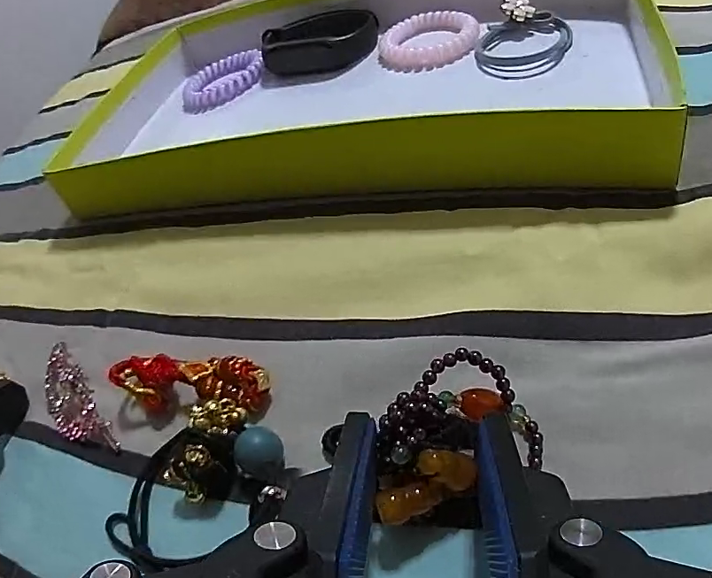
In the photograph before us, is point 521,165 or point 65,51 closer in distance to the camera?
point 521,165

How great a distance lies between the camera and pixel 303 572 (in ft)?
0.232

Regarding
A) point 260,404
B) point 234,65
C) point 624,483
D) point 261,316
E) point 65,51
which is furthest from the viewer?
point 65,51

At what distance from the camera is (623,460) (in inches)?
4.41

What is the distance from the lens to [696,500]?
0.099 meters

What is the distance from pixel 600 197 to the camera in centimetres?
16.1

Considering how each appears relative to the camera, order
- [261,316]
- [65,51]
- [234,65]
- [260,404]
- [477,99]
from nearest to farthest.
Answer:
1. [260,404]
2. [261,316]
3. [477,99]
4. [234,65]
5. [65,51]

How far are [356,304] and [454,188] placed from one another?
2.08 inches

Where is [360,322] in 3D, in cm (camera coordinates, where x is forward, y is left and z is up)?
(16.1, -0.1, -1.0)

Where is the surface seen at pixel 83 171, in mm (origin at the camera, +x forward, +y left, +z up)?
(222, 125, 53)

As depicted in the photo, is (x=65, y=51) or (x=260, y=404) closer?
(x=260, y=404)

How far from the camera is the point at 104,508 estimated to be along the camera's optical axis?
14.7 centimetres

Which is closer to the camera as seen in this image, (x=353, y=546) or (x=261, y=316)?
(x=353, y=546)

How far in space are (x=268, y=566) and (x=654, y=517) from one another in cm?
8.6

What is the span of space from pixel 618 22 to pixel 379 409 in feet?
0.745

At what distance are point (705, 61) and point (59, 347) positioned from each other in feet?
0.975

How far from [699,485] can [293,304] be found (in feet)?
0.420

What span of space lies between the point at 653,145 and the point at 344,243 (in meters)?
0.106

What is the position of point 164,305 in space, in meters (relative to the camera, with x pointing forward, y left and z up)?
(0.192, 0.071, -0.006)

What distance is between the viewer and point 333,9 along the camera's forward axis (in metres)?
0.285

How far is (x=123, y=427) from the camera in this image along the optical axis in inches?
6.48

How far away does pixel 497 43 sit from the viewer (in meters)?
0.238

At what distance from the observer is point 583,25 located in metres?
0.234
